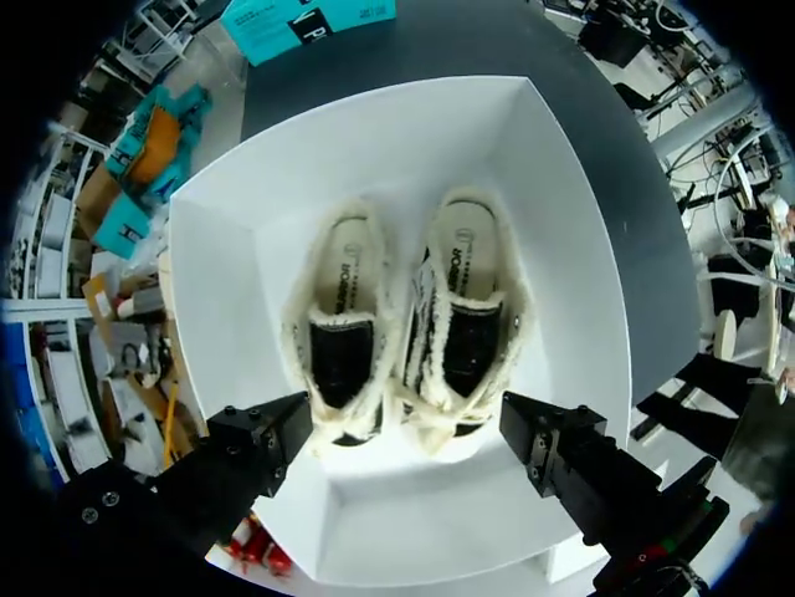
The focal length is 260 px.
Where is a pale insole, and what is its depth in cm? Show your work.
Position in the image: (345, 274)
Edges: (319, 266), (375, 266)
Apparent span = 375 - 319 = 56 px
True span: about 5.3 cm
Distance from the camera = focal length * true span / apparent span = 260 * 5.3 / 56 = 24.6 cm
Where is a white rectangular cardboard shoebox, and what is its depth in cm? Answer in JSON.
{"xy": [377, 516], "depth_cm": 23.4}
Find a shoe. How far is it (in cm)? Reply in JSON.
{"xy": [340, 332], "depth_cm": 18.7}
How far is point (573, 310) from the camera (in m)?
0.201
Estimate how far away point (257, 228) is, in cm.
25.8
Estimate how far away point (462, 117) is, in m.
0.173
